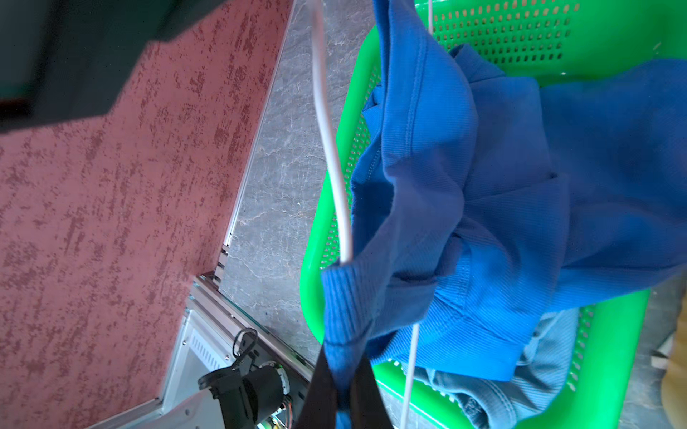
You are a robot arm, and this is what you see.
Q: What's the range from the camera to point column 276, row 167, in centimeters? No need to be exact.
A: I'd say 48 cm.
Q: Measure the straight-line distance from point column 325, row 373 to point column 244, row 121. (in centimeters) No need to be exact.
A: Best guess: 61 cm.
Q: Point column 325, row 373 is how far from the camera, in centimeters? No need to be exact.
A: 7 cm, roughly.
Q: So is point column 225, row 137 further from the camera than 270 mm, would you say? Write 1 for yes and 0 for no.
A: 1
